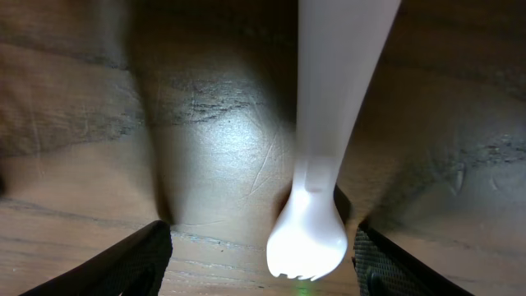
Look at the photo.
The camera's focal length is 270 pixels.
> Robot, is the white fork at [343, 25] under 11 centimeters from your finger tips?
Yes
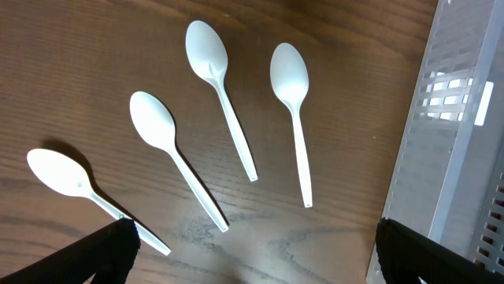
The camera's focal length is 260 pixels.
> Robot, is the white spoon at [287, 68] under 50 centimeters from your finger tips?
Yes
